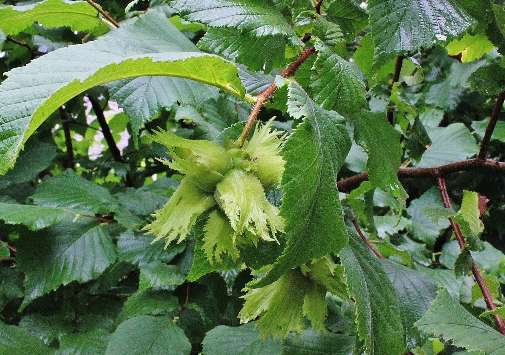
- How much distance separates the camera from the thin twig at 269,92?
- Around 21.5 centimetres.
- What's the camera's distance to the large hazel leaf at 310,184?
- About 18.1 centimetres.
- how far apart the spot at 18,101 and the bright green husk at 285,305
- Somewhere around 13.4 centimetres.
- Which of the spot at 422,28 and the spot at 309,237 is the camera farther from?
- The spot at 422,28 is further away.
- Give me the depth of the bright green husk at 285,305.
- It's roughly 22.8 centimetres from the lens.
- If I'm looking through this camera, how far away is the spot at 18,101?
- Roughly 18.2 centimetres.
